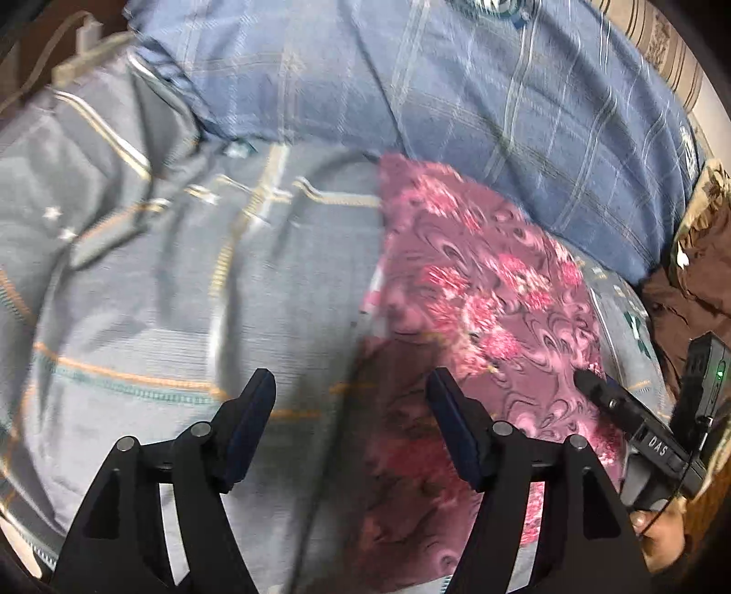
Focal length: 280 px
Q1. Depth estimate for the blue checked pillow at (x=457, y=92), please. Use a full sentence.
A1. From the lens, the blue checked pillow at (x=457, y=92) is about 24.8 cm away.

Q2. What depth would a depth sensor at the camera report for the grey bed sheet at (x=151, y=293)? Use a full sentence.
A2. The range from the camera to the grey bed sheet at (x=151, y=293) is 16.1 cm.

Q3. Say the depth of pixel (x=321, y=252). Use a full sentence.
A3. Relative to the camera, pixel (x=321, y=252) sits at a depth of 20.1 cm.

